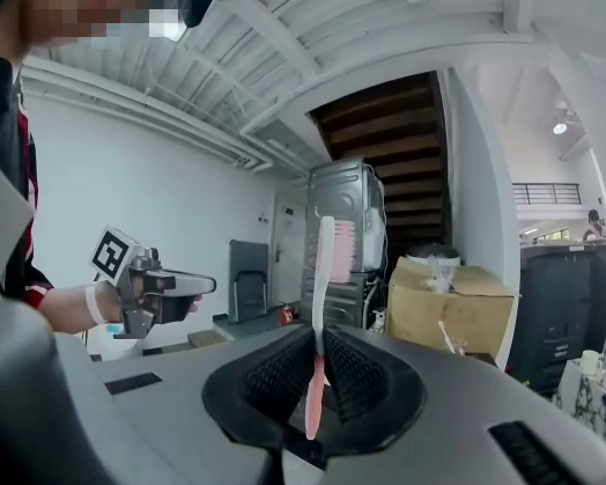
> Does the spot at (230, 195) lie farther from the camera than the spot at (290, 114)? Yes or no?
Yes.
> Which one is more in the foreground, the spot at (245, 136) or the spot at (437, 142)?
The spot at (437, 142) is nearer.
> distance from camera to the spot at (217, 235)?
Around 7.5 ft.
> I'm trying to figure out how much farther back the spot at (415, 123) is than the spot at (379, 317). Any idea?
About 1.9 ft further away.
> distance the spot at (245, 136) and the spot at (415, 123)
Estimated: 6.1 ft.
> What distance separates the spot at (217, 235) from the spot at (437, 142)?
Looks like 9.4 ft.
